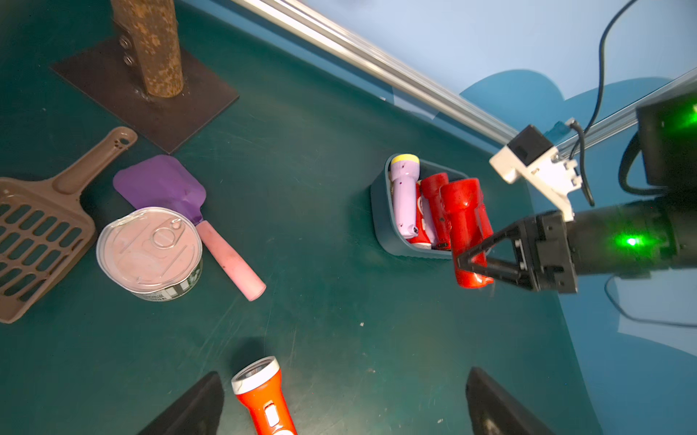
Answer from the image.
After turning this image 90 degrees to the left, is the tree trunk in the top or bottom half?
Bottom.
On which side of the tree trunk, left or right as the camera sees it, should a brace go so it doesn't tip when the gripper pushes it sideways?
Left.
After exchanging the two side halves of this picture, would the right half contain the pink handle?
Yes.
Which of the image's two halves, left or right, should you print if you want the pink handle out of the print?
Right.
